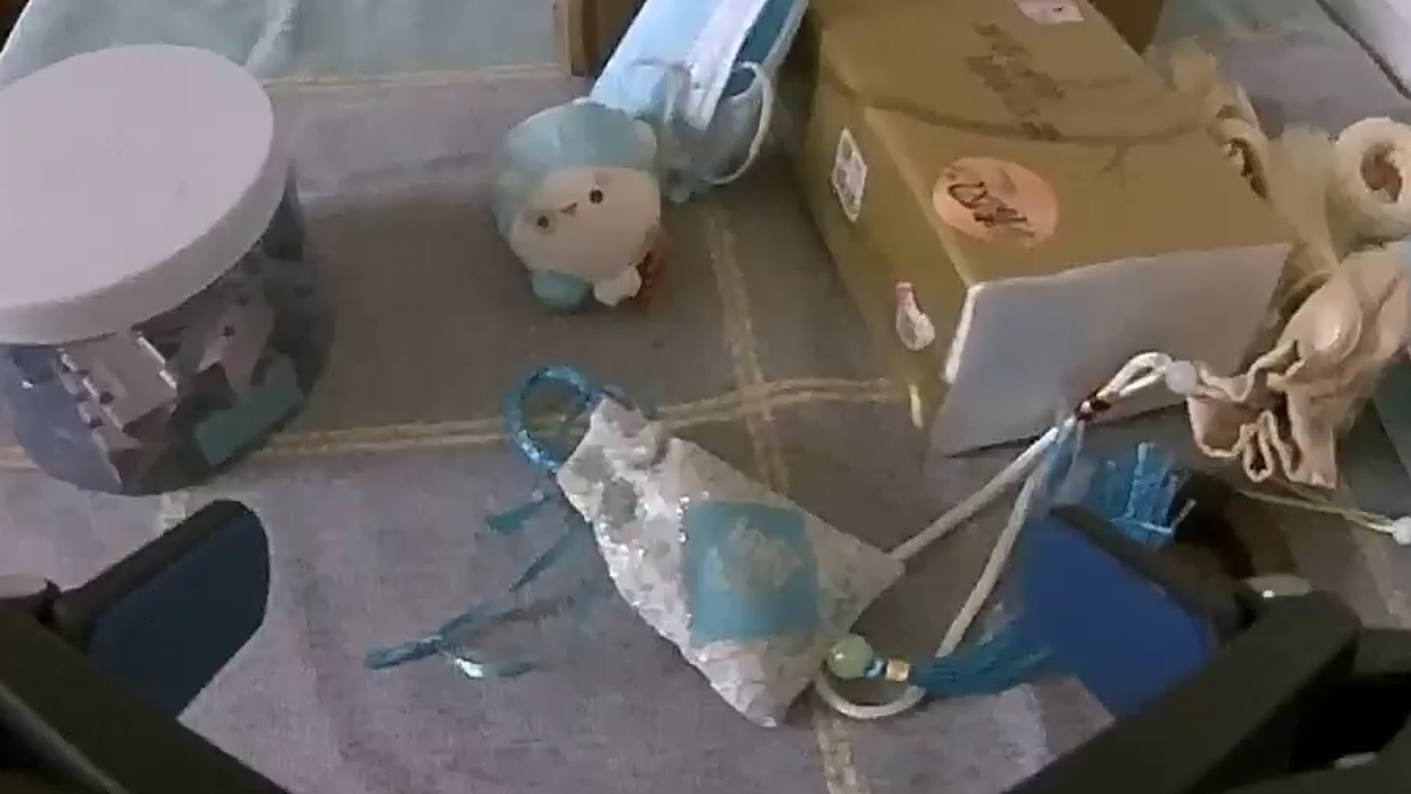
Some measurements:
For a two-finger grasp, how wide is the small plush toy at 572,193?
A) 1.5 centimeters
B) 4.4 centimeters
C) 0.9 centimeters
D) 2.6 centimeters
B
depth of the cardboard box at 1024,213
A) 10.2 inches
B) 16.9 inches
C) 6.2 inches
A
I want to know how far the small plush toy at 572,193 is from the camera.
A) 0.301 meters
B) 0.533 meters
A
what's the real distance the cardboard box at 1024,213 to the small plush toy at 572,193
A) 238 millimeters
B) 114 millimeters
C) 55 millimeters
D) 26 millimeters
B
